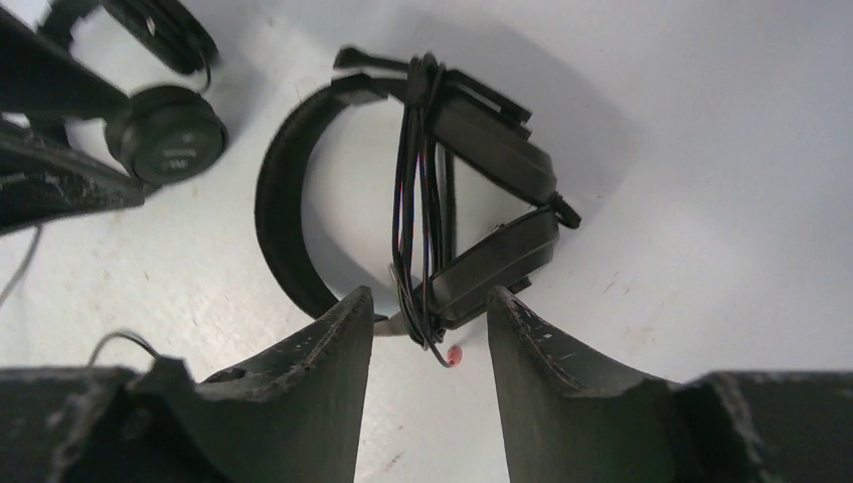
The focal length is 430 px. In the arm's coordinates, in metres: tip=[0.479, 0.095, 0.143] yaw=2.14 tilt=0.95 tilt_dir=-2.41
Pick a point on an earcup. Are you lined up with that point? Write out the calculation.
Earcup: pixel (167, 140)
Going straight down, the gripper lands at: (456, 284)
Error right in the image: about -0.184 m
Error up in the image: about 0.088 m
Image right, in the arm's axes = (cos(yaw), sin(yaw)) = (cos(2.14), sin(2.14)) = (-0.539, 0.842)
Image up, in the arm's axes = (-sin(yaw), cos(yaw)) = (-0.842, -0.539)
Move = error right * image right + error up * image up = -0.184 * (-0.539, 0.842) + 0.088 * (-0.842, -0.539) = (0.025, -0.202) m
Goal = tip + move = (0.479, 0.095) + (0.025, -0.202) = (0.504, -0.107) m
Length of the move = sqrt(0.025^2 + (-0.202)^2) = 0.204 m
Lined up (within 0.02 m)? 0.204 >= 0.02, so no
